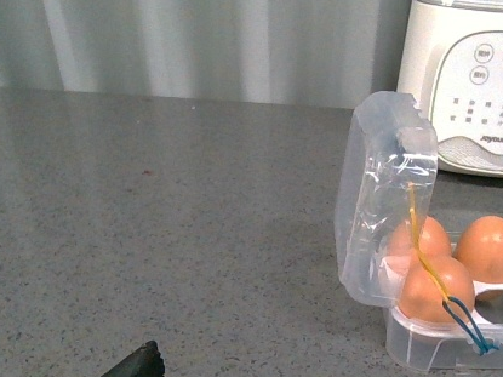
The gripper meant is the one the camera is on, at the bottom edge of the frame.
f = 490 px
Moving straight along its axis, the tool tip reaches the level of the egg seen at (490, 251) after 182mm.
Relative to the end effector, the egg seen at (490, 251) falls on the right.
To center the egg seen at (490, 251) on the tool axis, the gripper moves 99mm to the right and 75mm down.
